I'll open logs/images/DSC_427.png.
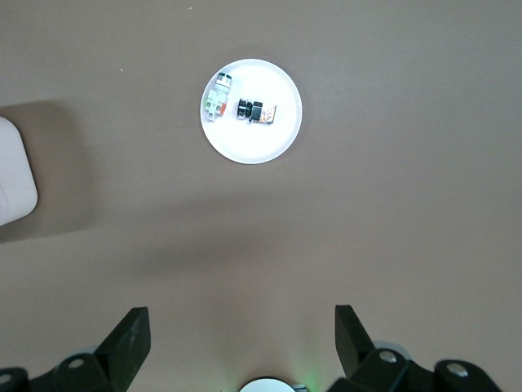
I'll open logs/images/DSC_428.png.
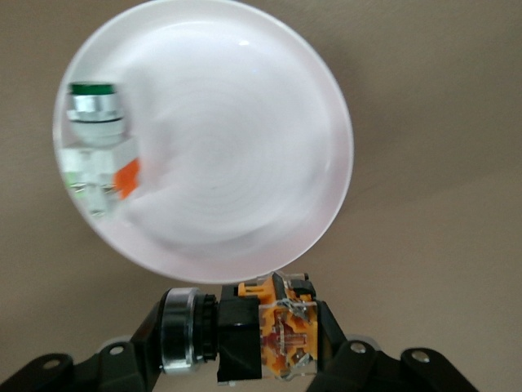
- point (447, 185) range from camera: 22.3 centimeters
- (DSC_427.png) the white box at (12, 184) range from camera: 54.9 centimeters
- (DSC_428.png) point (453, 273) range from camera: 25.4 centimeters
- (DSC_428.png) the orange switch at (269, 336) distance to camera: 12.6 centimeters
